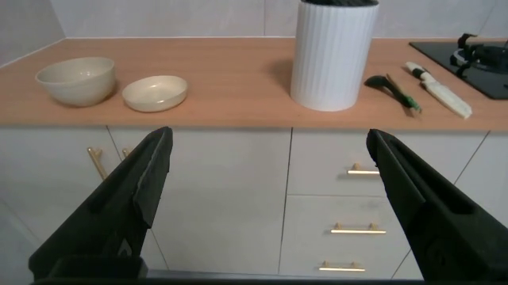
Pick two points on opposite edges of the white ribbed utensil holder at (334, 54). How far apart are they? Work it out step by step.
Real span: about 12.9 cm
Opposite edges: (295, 51), (366, 58)
Apparent span = sqrt((366 - 295)^2 + (58 - 51)^2) = 71 px
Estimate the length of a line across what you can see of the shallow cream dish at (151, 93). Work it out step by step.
Real span: about 12.9 cm
Opposite edges: (123, 97), (186, 90)
Apparent span = sqrt((186 - 123)^2 + (97 - 90)^2) = 63 px
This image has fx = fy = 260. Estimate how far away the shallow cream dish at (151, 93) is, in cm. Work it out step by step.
Distance = focal length * real span / apparent span = 260 * 12.9 / 63 = 53.2 cm
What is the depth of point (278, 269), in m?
0.915
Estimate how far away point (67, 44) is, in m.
0.918
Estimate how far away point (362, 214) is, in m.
0.688
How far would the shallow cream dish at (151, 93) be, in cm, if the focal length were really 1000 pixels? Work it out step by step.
Distance = focal length * real span / apparent span = 1000 * 12.9 / 63 = 204.8 cm
